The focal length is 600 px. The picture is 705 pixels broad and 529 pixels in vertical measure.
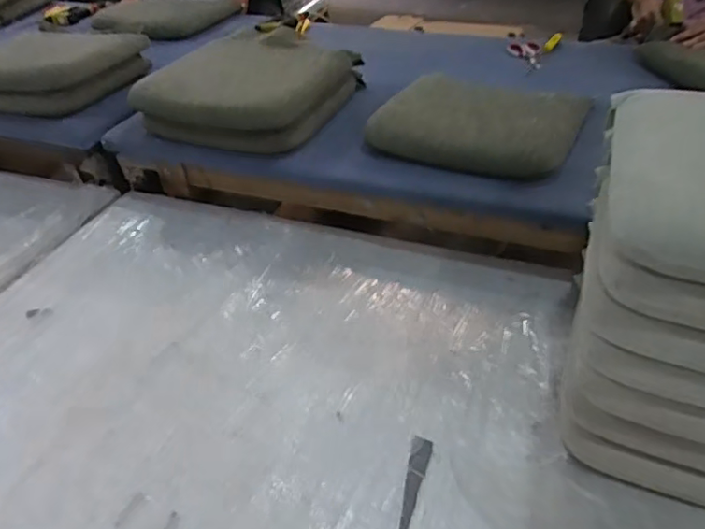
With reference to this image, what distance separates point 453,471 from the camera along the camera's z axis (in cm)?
89.6

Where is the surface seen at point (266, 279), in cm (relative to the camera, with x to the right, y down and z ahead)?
(-17.7, 3.2, 124.8)

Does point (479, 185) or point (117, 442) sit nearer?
point (117, 442)

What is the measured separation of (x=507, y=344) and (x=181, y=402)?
22.72 inches

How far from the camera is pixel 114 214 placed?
4.885 feet

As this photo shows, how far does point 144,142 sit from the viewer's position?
1556 millimetres

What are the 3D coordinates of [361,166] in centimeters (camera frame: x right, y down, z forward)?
(2.1, -23.0, 141.9)

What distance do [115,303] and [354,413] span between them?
0.556 meters

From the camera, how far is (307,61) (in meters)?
1.498

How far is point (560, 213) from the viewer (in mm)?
1218

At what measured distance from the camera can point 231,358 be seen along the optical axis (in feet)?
3.596

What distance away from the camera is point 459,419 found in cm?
95.7

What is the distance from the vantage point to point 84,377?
1068mm

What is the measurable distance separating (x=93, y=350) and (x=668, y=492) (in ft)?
3.258

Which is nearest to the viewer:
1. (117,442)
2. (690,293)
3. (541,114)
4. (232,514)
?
(690,293)

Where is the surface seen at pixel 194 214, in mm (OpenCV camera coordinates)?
(-391, -123, 1488)

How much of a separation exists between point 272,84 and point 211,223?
0.354m

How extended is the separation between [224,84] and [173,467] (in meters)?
0.843

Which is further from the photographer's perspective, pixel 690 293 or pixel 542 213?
pixel 542 213

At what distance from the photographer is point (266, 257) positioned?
129.6 centimetres

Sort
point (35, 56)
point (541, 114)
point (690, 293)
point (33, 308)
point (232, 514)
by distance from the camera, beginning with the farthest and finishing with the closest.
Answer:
1. point (35, 56)
2. point (541, 114)
3. point (33, 308)
4. point (232, 514)
5. point (690, 293)

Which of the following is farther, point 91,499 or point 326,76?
point 326,76

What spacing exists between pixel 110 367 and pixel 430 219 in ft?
2.388
